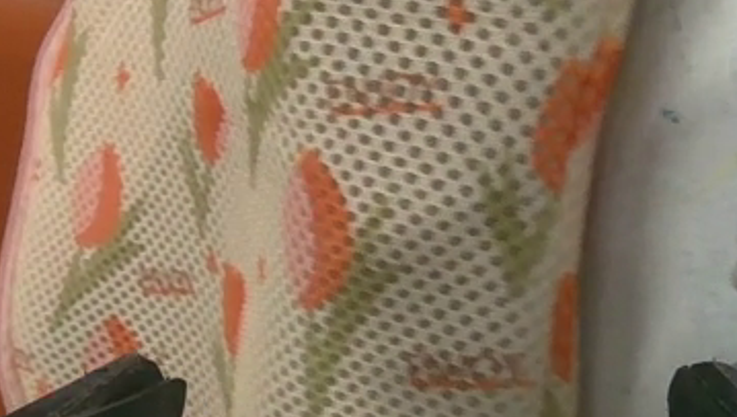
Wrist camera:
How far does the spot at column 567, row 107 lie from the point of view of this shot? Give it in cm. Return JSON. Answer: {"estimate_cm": 13.8}
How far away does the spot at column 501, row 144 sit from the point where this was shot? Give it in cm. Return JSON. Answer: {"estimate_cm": 13.9}
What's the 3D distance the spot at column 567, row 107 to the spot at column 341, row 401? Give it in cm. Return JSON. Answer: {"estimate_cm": 6.4}
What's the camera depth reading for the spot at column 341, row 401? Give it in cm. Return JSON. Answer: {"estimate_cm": 15.6}
